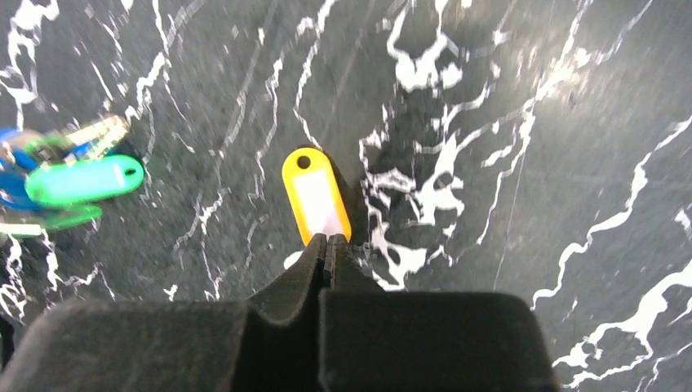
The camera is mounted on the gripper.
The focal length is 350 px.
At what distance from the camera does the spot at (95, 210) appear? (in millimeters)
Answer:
211 millimeters
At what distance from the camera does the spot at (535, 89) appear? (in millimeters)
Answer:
126 millimeters
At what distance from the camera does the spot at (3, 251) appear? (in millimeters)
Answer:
260 millimeters
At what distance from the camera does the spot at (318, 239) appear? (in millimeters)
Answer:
135 millimeters
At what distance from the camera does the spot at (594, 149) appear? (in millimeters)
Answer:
127 millimeters
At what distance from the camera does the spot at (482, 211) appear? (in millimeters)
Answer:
147 millimeters
